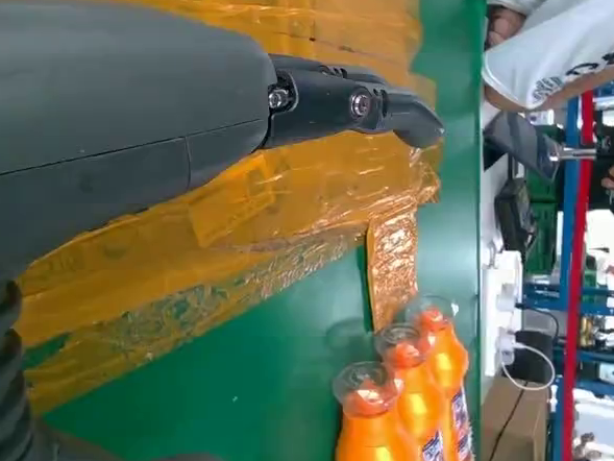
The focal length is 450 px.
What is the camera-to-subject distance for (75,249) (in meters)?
0.21

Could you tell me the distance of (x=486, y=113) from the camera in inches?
33.36

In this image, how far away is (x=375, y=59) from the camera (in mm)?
433

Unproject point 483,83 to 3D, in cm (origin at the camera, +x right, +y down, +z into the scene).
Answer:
(31.6, -26.2, 78.9)

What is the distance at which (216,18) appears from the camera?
0.27m

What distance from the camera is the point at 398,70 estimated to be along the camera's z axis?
1.592 feet

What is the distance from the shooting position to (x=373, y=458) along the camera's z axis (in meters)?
0.38

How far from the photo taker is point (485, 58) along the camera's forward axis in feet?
2.56

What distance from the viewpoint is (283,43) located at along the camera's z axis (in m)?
0.31

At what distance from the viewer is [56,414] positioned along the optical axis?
21.1 cm
